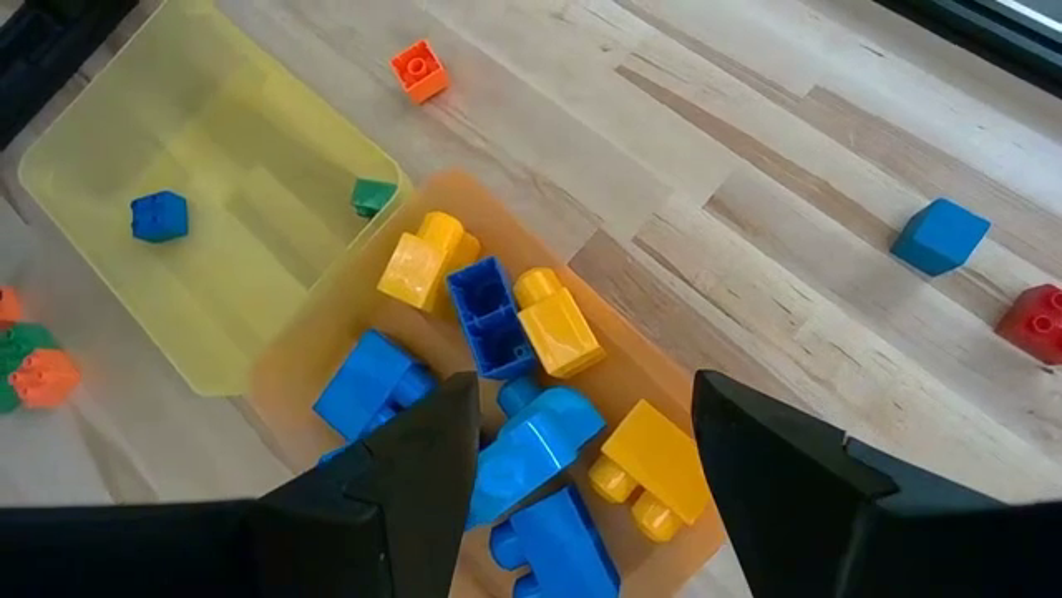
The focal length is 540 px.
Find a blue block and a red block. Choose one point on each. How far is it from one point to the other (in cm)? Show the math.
Blue block: pixel (940, 236), depth ≈ 29.7 cm
Red block: pixel (1036, 319), depth ≈ 29.2 cm
Difference in the image plane ≈ 6.7 cm
Depth difference = 29.7 - 29.2 = 0.5 cm
Straight-line distance = √(difference in the image plane² + depth difference²) = √(6.7² + 0.5²) = 6.7 cm
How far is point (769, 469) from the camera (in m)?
0.077
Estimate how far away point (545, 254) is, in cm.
31.4
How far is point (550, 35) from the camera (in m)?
0.403
